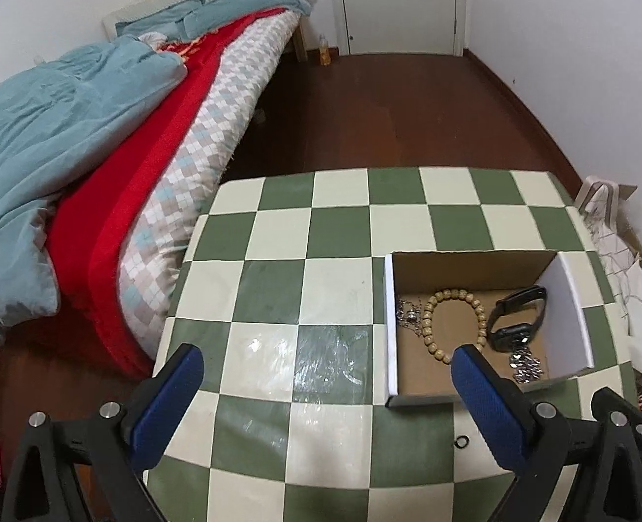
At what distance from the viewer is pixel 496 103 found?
1301 millimetres

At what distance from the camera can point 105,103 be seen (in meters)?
0.498

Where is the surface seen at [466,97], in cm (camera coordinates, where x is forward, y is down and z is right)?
(134.3, -89.4, 79.6)

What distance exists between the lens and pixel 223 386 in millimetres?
279

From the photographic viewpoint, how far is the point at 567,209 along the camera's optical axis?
1.100 ft

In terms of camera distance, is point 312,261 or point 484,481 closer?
point 484,481

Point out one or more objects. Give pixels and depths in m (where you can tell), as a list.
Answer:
- open cardboard box [574, 308]: 0.197 m
- black watch [518, 318]
- wooden bead bracelet [454, 322]

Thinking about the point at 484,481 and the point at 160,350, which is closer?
the point at 484,481

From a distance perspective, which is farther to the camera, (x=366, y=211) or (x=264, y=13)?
(x=264, y=13)

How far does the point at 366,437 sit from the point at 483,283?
19.1 centimetres

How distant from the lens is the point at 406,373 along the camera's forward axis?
0.262m

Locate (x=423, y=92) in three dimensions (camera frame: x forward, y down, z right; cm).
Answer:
(139.8, -91.6, 55.3)

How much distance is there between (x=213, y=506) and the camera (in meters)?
0.207

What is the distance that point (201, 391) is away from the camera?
278 mm

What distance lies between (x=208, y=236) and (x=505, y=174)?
445 millimetres

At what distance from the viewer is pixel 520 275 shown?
265 mm

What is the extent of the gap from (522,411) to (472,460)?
8.43 inches

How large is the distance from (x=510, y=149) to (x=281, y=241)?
1217mm
